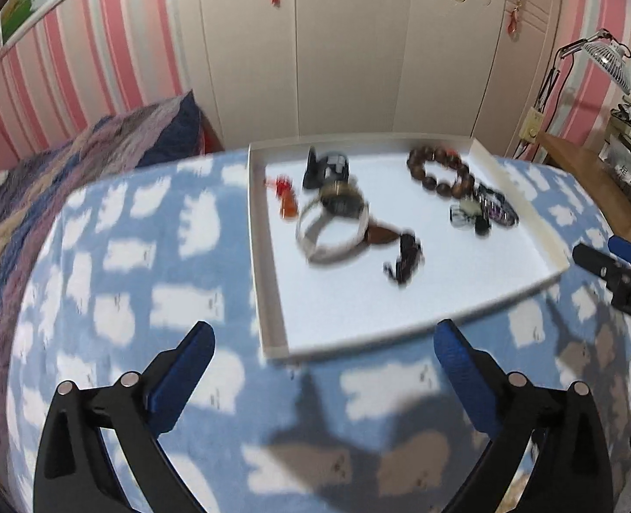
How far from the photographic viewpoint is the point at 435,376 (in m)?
0.18

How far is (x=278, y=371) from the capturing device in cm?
18.9

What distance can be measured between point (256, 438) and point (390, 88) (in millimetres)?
1102

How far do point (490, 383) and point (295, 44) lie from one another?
100.2 centimetres

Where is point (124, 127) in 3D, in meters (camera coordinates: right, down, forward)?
(-0.877, -0.577, 0.890)

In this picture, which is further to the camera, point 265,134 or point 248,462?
point 265,134

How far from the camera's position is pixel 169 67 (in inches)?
42.87

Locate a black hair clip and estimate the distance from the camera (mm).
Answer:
(327, 167), 270 mm

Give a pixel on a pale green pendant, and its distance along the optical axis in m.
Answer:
(469, 206), 0.272 m

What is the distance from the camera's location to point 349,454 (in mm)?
152

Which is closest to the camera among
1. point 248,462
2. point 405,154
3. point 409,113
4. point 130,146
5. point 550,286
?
point 248,462

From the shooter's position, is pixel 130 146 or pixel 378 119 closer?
pixel 130 146

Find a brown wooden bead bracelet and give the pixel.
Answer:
[438, 170]

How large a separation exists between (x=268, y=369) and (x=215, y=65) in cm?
98.3

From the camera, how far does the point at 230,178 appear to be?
12.08 inches

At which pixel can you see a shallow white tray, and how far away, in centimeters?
(275, 332), 20.3 centimeters

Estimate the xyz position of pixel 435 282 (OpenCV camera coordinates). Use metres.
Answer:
(0.111, 0.024, 0.232)

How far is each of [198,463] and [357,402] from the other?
0.13m

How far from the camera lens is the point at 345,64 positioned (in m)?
0.78

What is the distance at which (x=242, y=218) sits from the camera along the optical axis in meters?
0.27

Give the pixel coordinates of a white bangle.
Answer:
(332,237)

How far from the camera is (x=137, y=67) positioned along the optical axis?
1.02 metres
